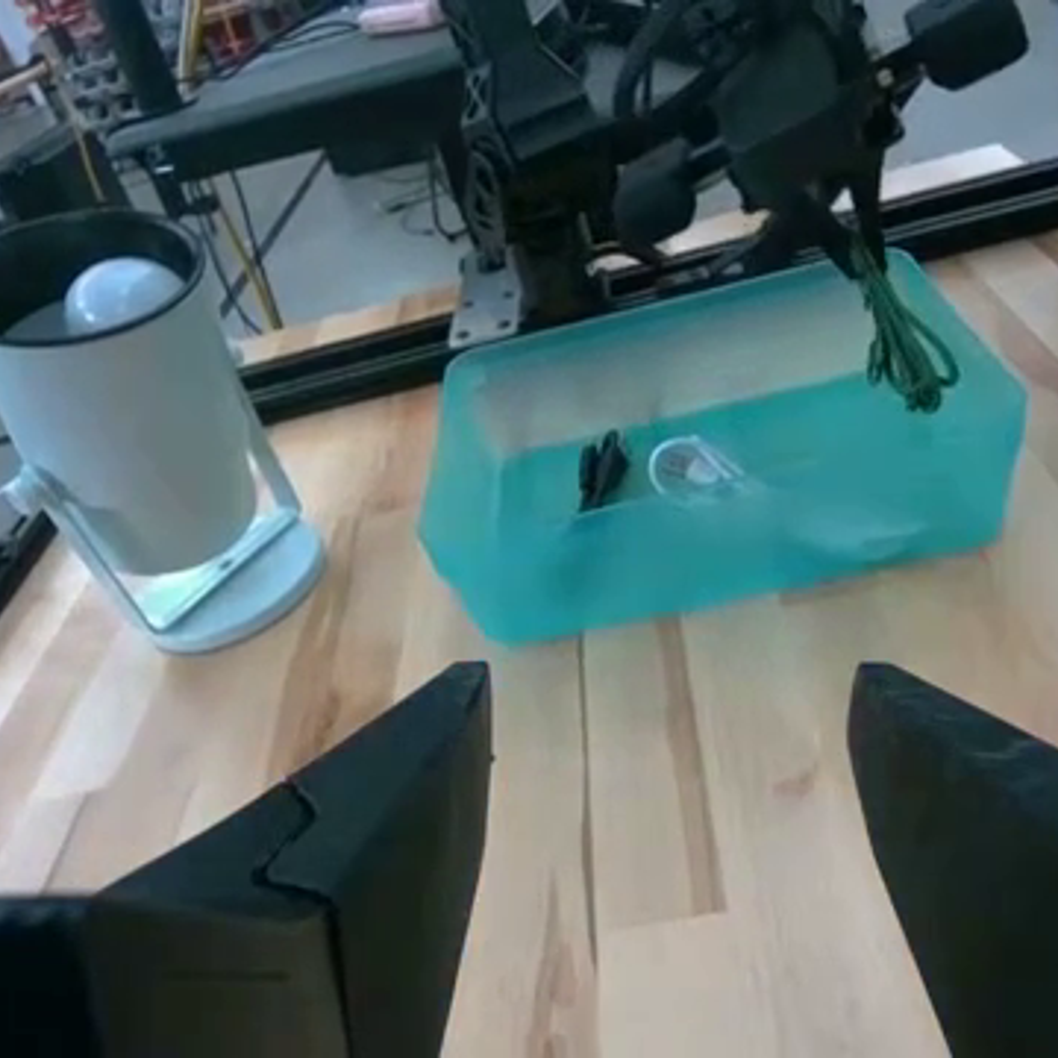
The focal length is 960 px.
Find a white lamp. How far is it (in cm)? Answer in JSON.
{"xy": [72, 295], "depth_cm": 49.6}
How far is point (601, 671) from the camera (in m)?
0.532
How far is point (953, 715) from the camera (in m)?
0.089
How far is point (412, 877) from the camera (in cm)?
7.3
